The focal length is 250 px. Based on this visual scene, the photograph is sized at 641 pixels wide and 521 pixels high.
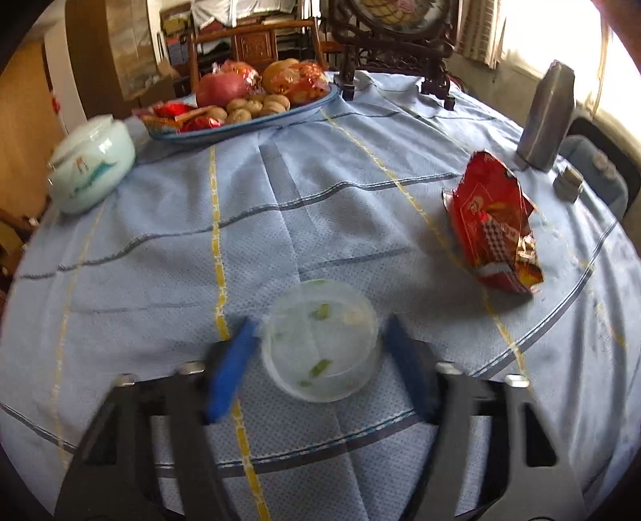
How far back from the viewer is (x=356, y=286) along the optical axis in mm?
137

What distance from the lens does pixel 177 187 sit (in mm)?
201

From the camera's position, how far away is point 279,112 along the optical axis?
0.852 ft

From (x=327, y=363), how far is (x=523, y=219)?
0.153m

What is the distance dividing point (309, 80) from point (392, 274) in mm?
290

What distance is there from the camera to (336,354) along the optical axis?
10.7 cm

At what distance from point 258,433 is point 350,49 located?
0.507 m

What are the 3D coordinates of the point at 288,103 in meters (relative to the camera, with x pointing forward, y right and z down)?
(0.279, -0.044, -0.203)

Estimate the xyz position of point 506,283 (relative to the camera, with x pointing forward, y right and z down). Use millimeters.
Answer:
(123, 117, 17)

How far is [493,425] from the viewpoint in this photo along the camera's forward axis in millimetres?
51

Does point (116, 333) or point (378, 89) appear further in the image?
point (378, 89)

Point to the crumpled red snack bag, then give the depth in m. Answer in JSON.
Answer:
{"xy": [495, 230], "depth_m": 0.107}

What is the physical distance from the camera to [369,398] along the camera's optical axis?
3.94 inches

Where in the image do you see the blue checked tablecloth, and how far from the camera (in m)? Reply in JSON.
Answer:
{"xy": [281, 225], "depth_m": 0.167}

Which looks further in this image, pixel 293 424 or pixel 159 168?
pixel 159 168

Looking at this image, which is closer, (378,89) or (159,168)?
(159,168)

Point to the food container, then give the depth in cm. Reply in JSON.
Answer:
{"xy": [320, 341], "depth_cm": 10.7}

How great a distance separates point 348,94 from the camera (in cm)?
35.0

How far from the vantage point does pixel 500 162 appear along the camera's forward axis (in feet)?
0.427

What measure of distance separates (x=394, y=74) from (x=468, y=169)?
20.44 inches
